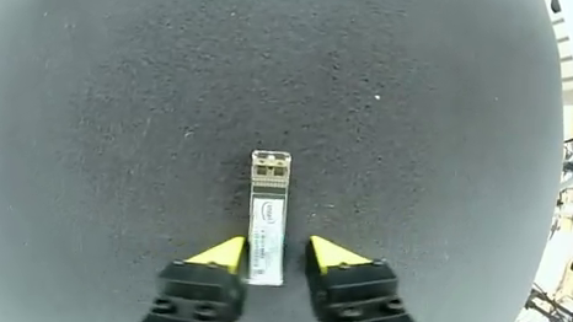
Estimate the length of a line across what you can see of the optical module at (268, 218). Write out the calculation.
Real size ≈ 1.4 cm
Endpoints: (249, 217), (285, 219)
Size in pixels = √((285 − 249)² + (219 − 217)²) = 36 px
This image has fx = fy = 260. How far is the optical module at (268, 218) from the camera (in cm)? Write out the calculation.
Distance from the camera = focal length × real size / size in pixels = 260 × 1.4 / 36 = 10.1 cm
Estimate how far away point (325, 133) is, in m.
0.105
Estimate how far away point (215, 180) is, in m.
0.103
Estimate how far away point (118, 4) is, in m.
0.098
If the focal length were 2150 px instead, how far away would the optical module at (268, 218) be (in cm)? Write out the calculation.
Distance from the camera = focal length × real size / size in pixels = 2150 × 1.4 / 36 = 83.6 cm
